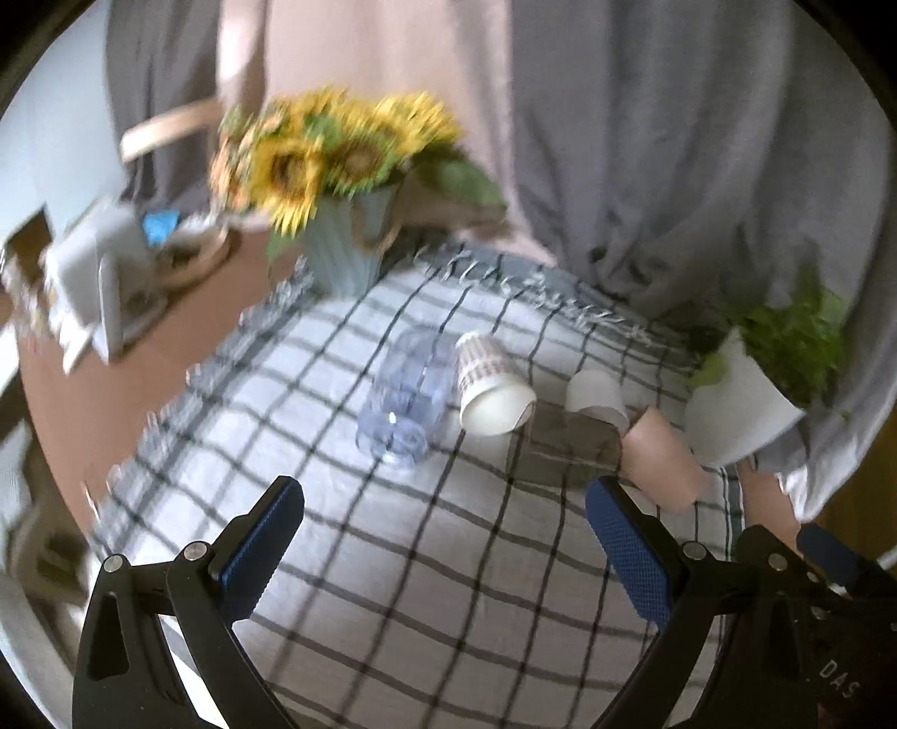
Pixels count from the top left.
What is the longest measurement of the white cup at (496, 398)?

The physical length of the white cup at (496, 398) comes to roughly 9.6 cm.

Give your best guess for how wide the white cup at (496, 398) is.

The physical width of the white cup at (496, 398) comes out to 6.1 cm.

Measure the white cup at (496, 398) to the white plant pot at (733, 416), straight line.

A straight line from the white cup at (496, 398) to the white plant pot at (733, 416) would be 27.9 cm long.

